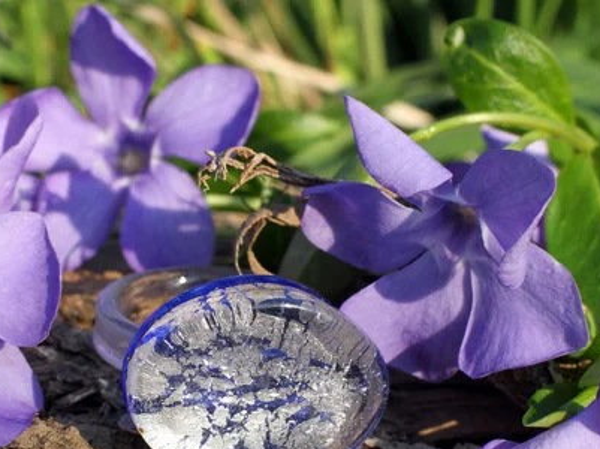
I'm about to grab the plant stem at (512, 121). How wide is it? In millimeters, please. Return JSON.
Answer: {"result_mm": 2}
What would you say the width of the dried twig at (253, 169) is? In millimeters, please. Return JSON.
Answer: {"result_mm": 3}
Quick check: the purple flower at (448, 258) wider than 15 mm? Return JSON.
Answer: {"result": true}
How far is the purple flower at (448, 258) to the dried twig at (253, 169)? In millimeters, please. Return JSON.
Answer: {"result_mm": 26}
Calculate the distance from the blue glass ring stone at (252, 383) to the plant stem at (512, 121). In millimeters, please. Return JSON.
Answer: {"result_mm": 53}
